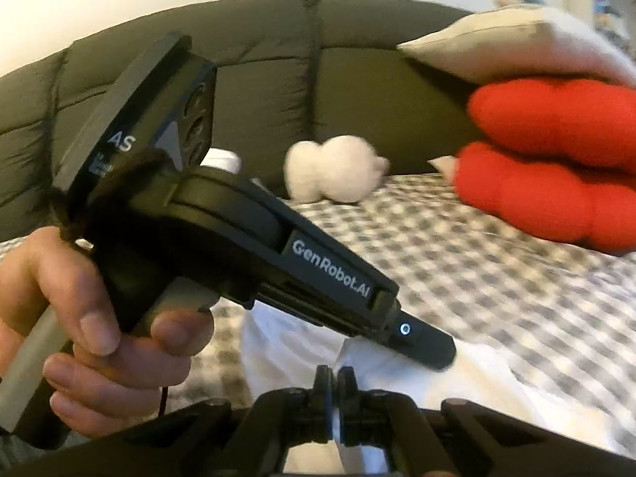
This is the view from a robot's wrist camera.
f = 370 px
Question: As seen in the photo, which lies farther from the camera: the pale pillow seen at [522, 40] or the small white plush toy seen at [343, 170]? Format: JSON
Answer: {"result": "small white plush toy"}

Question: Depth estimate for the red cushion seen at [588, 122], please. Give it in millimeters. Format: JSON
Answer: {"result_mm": 333}

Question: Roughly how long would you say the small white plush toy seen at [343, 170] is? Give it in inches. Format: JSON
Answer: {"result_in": 6.7}

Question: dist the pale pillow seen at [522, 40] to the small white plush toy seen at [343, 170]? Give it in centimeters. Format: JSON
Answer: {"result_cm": 32.8}

